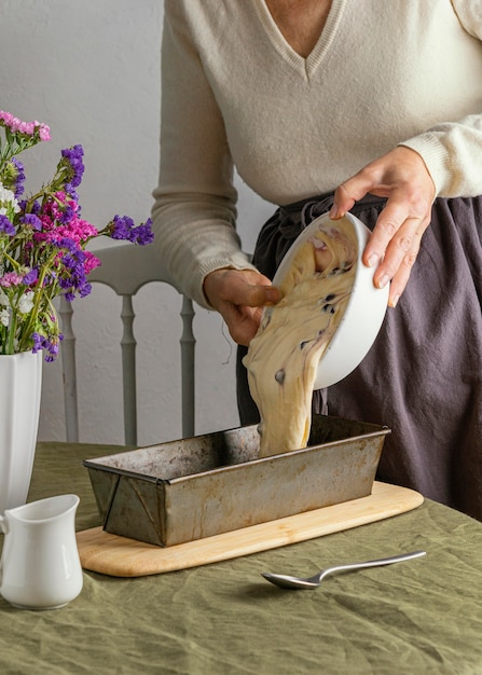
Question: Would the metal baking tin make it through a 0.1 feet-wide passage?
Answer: no

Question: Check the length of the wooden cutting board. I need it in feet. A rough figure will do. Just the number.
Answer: 1

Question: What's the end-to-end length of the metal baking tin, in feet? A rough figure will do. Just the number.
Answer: 1

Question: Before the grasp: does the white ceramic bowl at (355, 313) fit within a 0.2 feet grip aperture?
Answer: no

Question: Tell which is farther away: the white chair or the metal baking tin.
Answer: white chair

